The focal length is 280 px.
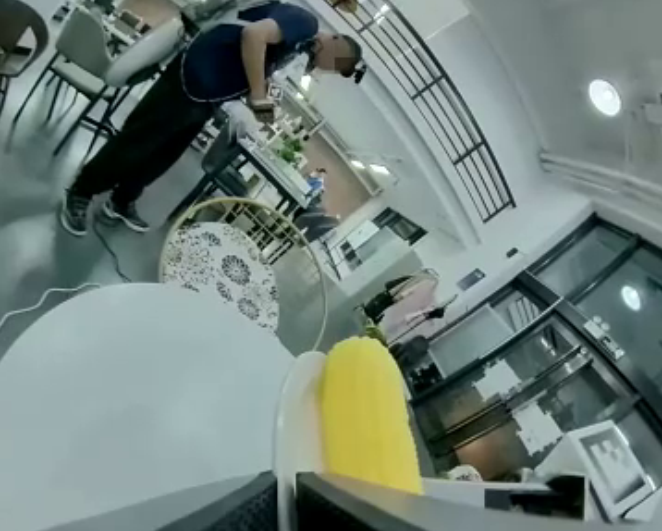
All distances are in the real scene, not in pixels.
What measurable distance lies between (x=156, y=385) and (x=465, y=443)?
4.085 m

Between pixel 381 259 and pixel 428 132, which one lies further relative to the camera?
pixel 381 259

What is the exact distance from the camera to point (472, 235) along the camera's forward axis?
17.279 feet

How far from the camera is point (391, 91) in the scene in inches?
165.33

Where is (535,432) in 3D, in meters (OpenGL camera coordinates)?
(2.579, -1.813, -2.698)

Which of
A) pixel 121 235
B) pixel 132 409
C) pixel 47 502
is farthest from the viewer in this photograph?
pixel 121 235

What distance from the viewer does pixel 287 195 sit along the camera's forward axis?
75.10 inches

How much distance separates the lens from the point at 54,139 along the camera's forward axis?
1.282 metres

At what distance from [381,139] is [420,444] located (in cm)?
485.6

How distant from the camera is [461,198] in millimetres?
4971

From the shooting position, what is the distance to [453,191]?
4.936 m

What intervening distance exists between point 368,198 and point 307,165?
4.530 feet

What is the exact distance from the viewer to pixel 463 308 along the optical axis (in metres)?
4.536

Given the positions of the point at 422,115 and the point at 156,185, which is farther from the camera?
the point at 422,115

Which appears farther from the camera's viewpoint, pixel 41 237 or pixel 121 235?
pixel 121 235

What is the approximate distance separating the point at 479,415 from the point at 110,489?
4.218 m

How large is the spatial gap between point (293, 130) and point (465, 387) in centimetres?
463.2

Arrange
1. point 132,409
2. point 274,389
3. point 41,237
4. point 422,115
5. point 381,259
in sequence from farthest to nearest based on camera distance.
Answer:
point 381,259
point 422,115
point 41,237
point 274,389
point 132,409

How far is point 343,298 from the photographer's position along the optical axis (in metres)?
4.921

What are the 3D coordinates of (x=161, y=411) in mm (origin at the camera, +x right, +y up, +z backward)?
(-151, -127, -197)

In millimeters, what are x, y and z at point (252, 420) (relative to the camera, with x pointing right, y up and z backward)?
(-91, -183, -288)

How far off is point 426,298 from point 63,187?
4.628m

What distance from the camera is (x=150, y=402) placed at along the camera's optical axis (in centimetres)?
19.4
